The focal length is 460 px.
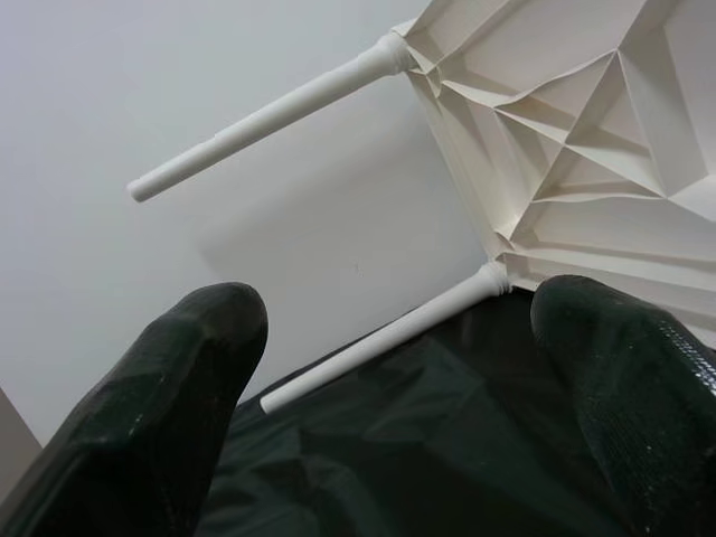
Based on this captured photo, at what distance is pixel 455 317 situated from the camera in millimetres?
557

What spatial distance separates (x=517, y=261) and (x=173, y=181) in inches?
15.21

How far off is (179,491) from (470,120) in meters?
0.444

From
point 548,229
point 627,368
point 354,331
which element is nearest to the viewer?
point 627,368

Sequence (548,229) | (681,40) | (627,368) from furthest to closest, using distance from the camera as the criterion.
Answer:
(548,229)
(681,40)
(627,368)

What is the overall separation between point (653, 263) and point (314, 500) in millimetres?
341

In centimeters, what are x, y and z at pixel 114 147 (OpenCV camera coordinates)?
(-28.7, -14.1, 52.8)

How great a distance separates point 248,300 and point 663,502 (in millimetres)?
78

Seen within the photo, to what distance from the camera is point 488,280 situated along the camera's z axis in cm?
55.0

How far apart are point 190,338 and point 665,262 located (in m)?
0.350

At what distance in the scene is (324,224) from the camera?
1.940ft

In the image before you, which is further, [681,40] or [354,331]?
[354,331]

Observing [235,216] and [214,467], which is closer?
[214,467]

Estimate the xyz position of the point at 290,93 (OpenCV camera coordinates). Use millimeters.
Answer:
(-76, -184, 481)

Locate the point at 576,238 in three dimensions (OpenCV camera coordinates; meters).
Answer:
(0.192, -0.026, 0.408)

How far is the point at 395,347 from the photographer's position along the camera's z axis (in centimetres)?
56.0

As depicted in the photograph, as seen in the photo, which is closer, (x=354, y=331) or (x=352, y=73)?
(x=352, y=73)

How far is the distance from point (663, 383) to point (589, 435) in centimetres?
2.4

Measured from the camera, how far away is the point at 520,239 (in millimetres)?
493

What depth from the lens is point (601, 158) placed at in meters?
0.320

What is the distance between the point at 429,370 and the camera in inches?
19.70

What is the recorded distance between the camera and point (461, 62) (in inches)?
16.07

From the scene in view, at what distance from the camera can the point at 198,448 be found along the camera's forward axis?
0.070 meters
